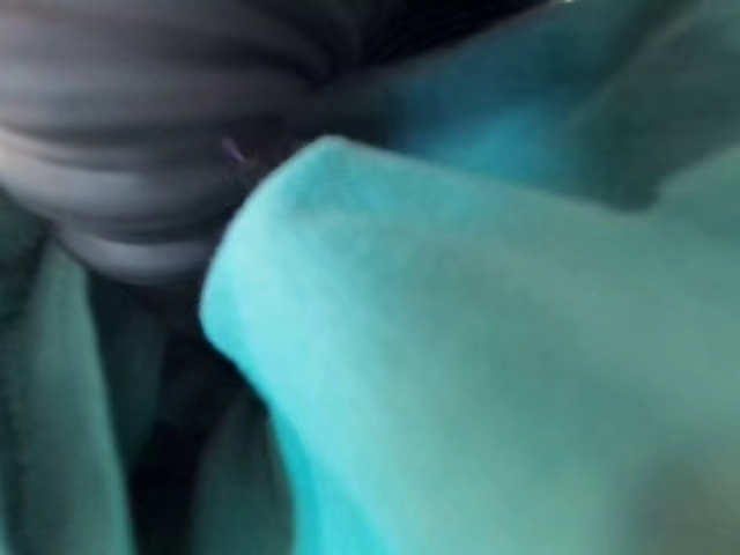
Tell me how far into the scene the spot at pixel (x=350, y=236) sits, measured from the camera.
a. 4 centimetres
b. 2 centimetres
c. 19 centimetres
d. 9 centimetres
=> d
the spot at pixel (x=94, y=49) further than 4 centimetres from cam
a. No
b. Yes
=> b
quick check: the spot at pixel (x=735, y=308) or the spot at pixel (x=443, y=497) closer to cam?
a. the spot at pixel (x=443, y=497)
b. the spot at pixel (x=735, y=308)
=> b
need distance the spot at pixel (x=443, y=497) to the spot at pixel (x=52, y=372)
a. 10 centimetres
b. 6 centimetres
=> a
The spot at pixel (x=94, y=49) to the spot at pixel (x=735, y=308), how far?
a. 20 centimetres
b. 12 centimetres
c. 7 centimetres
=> b
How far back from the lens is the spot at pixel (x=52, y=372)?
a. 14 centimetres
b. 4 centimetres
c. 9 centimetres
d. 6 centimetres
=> c
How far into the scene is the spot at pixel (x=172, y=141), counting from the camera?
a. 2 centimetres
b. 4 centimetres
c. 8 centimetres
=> c
